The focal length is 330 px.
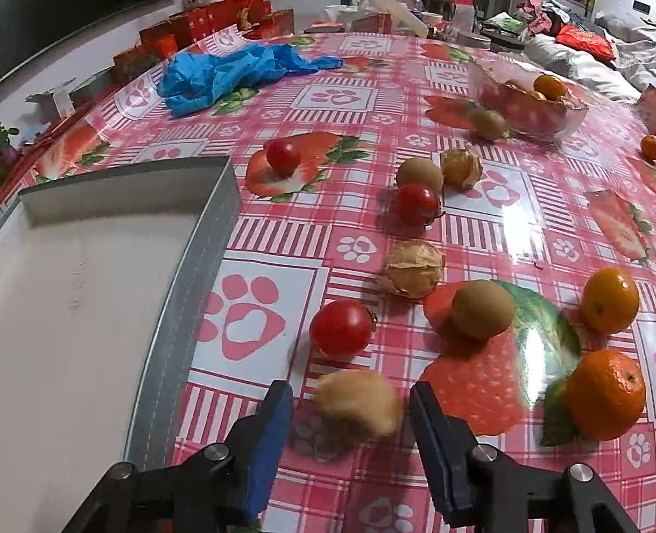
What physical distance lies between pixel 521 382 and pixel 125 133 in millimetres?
403

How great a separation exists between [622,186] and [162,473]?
0.384m

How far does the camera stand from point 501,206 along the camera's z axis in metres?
0.191

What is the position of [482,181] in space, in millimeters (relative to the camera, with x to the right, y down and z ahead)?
(106, -62, 208)

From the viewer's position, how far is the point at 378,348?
0.445 feet

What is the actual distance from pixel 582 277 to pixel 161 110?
16.90 inches

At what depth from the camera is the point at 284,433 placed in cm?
9.6

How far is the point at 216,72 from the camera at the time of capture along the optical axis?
12.02 inches

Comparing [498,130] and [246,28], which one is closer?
[498,130]

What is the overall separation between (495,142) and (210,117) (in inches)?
10.37

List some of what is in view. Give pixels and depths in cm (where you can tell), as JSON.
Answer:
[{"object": "table", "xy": [552, 238], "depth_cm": 17.3}, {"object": "red tomato", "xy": [340, 328], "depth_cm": 12.2}, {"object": "large white tray", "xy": [51, 324]}, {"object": "papery husk fruit", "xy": [359, 406], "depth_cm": 10.3}, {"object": "brown round fruit", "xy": [483, 309], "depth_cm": 12.2}]

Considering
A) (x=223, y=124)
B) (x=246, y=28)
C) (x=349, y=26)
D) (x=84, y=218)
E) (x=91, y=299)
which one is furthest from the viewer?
(x=246, y=28)

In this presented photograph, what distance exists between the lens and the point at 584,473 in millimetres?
50

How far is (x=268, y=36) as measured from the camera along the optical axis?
6.466 ft

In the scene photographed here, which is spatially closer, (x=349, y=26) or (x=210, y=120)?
(x=210, y=120)

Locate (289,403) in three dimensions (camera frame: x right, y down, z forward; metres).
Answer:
(-0.014, 0.047, 0.107)

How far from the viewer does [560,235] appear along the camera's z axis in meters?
0.176

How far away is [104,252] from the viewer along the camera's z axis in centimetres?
17.7
